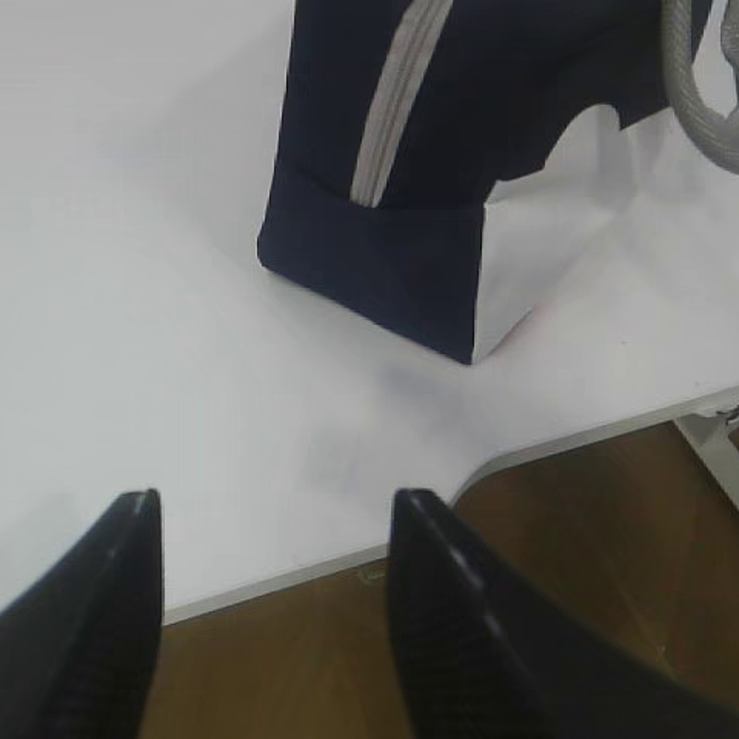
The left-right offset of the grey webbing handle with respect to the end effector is 188mm to the right.
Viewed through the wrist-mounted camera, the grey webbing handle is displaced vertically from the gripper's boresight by 38mm up.
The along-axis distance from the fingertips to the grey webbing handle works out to 226mm.
